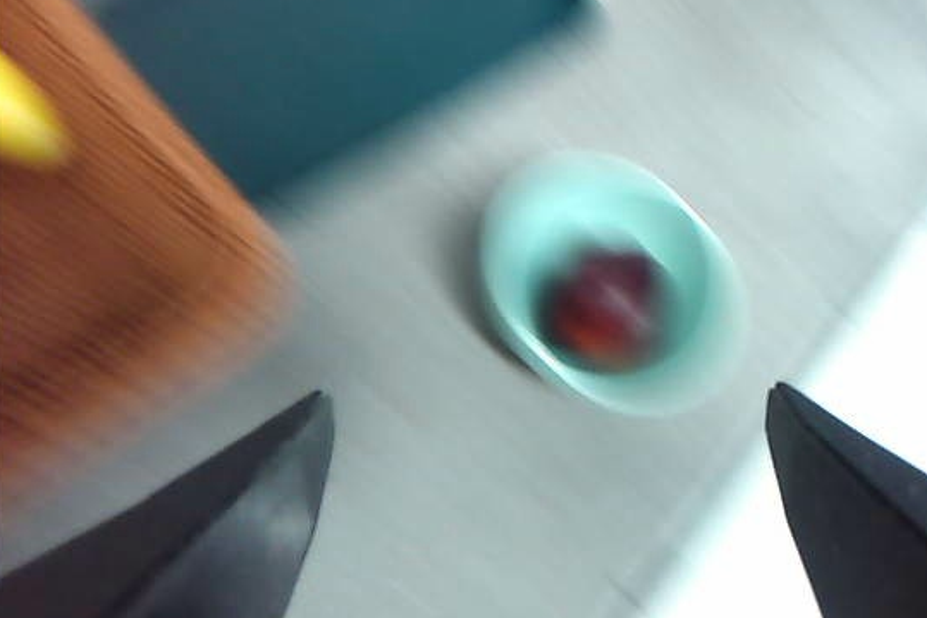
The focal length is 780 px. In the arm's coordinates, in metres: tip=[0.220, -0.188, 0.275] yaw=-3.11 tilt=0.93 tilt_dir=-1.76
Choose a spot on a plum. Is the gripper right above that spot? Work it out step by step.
Plum: pixel (604, 307)
Spot straight below the gripper: (388, 587)
Gap right in the image ≈ 0.082 m
Gap up in the image ≈ 0.114 m
Image right, in the arm's axes = (cos(yaw), sin(yaw)) = (cos(-3.11), sin(-3.11)) = (-1.000, -0.032)
Image up, in the arm's axes = (-sin(yaw), cos(yaw)) = (0.032, -1.000)
Move = gap right × image right + gap up × image up = 0.082 × (-1.000, -0.032) + 0.114 × (0.032, -1.000) = (-0.078, -0.117) m
Target = tip + move = (0.220, -0.188) + (-0.078, -0.117) = (0.142, -0.305) m
Distance to move = √((-0.078)² + (-0.117)²) = 0.141 m
Lined up (within 0.02 m)? 0.141 ≥ 0.02, so no
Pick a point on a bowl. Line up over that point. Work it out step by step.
Bowl: pixel (695, 307)
Spot straight below the gripper: (388, 587)
Gap right in the image ≈ 0.138 m
Gap up in the image ≈ 0.130 m
Image right, in the arm's axes = (cos(yaw), sin(yaw)) = (cos(-3.11), sin(-3.11)) = (-1.000, -0.032)
Image up, in the arm's axes = (-sin(yaw), cos(yaw)) = (0.032, -1.000)
Move = gap right × image right + gap up × image up = 0.138 × (-1.000, -0.032) + 0.130 × (0.032, -1.000) = (-0.134, -0.134) m
Target = tip + move = (0.220, -0.188) + (-0.134, -0.134) = (0.086, -0.322) m
Distance to move = √((-0.134)² + (-0.134)²) = 0.190 m
Lined up before moving (within 0.02 m)? 0.190 ≥ 0.02, so no
